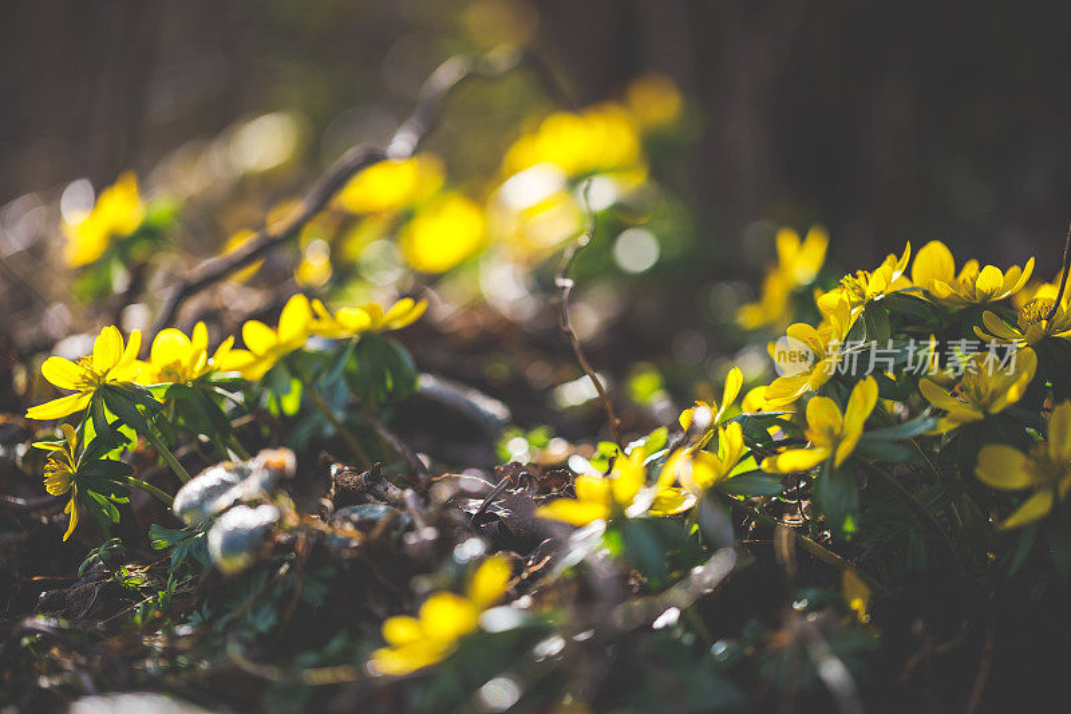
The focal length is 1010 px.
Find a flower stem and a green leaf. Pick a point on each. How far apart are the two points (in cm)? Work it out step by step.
Flower stem: pixel (807, 544), depth: about 28.6 cm
Green leaf: pixel (751, 485), depth: about 26.5 cm
Offset across the image: about 2.8 cm
Depth offset = 28.6 - 26.5 = 2.1 cm
Straight-line distance = sqrt(offset across the image^2 + depth offset^2) = sqrt(2.8^2 + 2.1^2) = 3.5 cm
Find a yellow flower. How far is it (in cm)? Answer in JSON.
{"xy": [439, 622], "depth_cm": 22.7}
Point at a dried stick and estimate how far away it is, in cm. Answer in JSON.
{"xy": [343, 176], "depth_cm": 46.5}
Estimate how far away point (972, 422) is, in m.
0.269
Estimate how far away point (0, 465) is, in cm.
37.0
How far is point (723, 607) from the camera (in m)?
0.291
